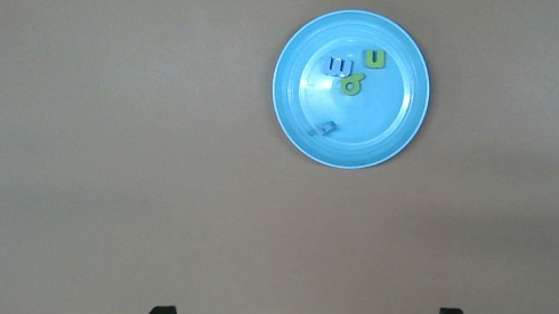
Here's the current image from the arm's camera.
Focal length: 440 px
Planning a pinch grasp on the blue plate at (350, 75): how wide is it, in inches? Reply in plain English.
The physical width of the blue plate at (350, 75) comes out to 7.8 inches.
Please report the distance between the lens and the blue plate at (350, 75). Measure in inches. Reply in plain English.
Measured from the camera, the blue plate at (350, 75) is 22.6 inches away.
